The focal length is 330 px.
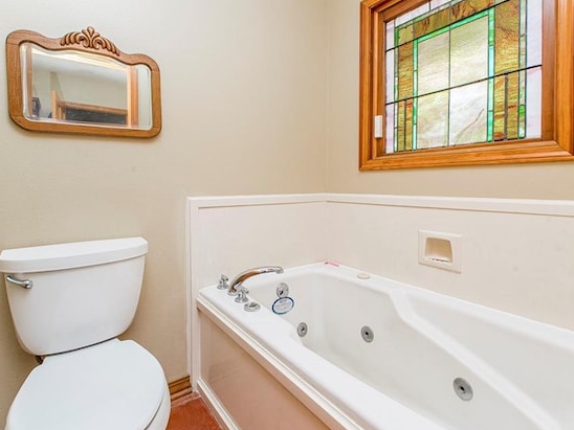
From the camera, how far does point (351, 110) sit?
180cm

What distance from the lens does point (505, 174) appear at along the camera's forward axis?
1.23m

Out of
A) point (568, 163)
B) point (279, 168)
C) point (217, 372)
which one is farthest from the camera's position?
point (279, 168)

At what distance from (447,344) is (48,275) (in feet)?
4.57

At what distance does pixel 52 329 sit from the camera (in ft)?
3.56

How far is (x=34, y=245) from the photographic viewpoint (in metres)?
1.19

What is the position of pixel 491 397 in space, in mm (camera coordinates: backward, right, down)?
(-1077, 654, 582)

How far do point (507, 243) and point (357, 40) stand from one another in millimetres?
1222

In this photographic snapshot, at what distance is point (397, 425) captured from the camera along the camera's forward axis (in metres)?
0.69

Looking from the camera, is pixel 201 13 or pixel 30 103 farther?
pixel 201 13

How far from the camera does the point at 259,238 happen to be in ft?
5.60

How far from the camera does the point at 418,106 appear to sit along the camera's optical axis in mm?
1553

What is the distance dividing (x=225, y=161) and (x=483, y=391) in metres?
1.34

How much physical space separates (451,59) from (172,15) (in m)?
1.21

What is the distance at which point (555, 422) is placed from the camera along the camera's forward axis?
975 millimetres

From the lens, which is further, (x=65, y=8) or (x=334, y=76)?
(x=334, y=76)

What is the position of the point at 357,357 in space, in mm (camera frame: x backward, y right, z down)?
(-1526, 322, 649)

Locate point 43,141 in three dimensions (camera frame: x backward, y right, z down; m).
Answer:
(-1.19, -0.88, -0.26)

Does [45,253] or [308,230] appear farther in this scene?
[308,230]

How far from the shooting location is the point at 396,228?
5.17ft

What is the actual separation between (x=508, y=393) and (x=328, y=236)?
1.10m

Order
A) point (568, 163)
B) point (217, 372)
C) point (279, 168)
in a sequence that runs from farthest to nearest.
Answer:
point (279, 168) → point (217, 372) → point (568, 163)

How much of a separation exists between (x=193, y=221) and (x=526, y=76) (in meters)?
1.42
